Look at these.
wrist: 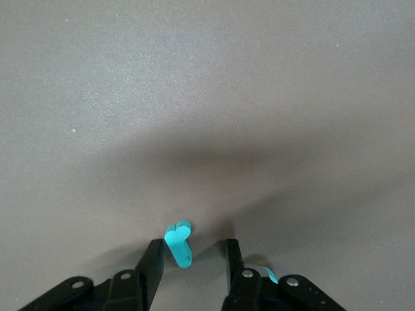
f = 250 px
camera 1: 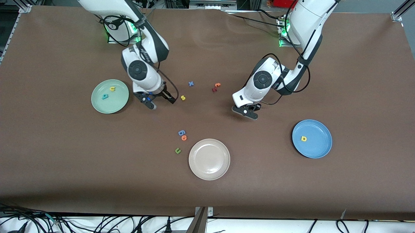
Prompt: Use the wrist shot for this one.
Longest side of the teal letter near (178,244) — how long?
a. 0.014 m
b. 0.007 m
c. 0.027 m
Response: c

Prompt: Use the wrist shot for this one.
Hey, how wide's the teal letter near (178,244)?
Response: 0.013 m

